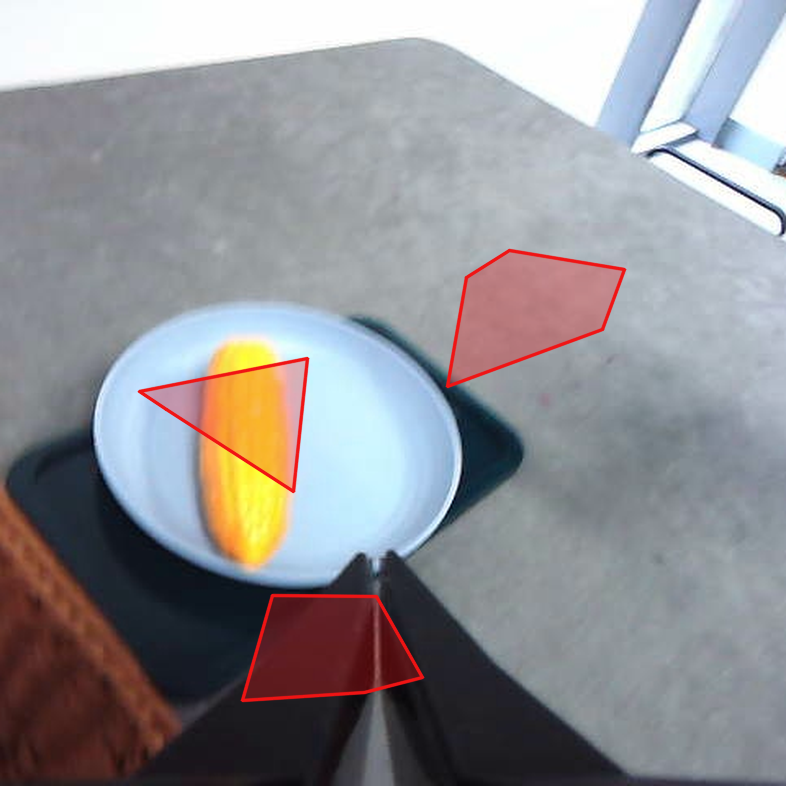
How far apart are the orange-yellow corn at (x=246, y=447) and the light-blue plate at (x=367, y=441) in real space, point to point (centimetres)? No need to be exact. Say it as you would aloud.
ten centimetres
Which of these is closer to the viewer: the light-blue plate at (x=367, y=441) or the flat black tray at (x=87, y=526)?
the flat black tray
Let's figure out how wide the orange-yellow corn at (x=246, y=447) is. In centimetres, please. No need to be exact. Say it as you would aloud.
five centimetres
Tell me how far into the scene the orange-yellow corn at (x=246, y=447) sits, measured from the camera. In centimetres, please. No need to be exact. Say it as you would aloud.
thirty-eight centimetres
